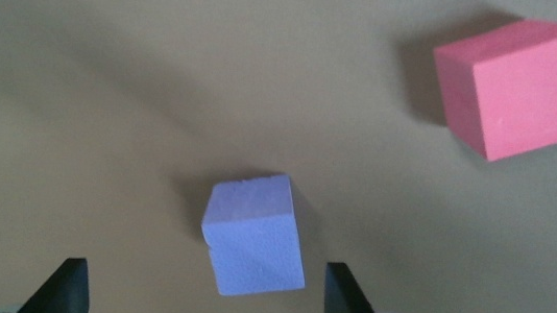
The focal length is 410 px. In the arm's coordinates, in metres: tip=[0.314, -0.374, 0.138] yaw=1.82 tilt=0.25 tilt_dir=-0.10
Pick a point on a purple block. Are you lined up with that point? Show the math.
Purple block: pixel (248, 224)
Where the gripper would land: (235, 149)
Error right in the picture ≈ 0.012 m
Error up in the picture ≈ -0.028 m
Picture right, in the arm's axes = (cos(yaw), sin(yaw)) = (cos(1.82), sin(1.82)) = (-0.247, 0.969)
Picture up, in the arm's axes = (-sin(yaw), cos(yaw)) = (-0.969, -0.247)
Move = error right × picture right + error up × picture up = 0.012 × (-0.247, 0.969) + (-0.028) × (-0.969, -0.247) = (0.024, 0.019) m
New position = tip + move = (0.314, -0.374) + (0.024, 0.019) = (0.338, -0.355) m
Length of the move = √(0.024² + 0.019²) = 0.031 m
Lined up (within 0.02 m)? 0.031 ≥ 0.02, so no
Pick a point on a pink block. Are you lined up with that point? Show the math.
Pink block: pixel (502, 75)
Where the gripper would land: (235, 149)
Error right in the picture ≈ 0.148 m
Error up in the picture ≈ 0.068 m
Picture right, in the arm's axes = (cos(yaw), sin(yaw)) = (cos(1.82), sin(1.82)) = (-0.247, 0.969)
Picture up, in the arm's axes = (-sin(yaw), cos(yaw)) = (-0.969, -0.247)
Move = error right × picture right + error up × picture up = 0.148 × (-0.247, 0.969) + 0.068 × (-0.969, -0.247) = (-0.102, 0.127) m
New position = tip + move = (0.314, -0.374) + (-0.102, 0.127) = (0.212, -0.247) m
Length of the move = √((-0.102)² + 0.127²) = 0.163 m
Lined up (within 0.02 m)? 0.163 ≥ 0.02, so no
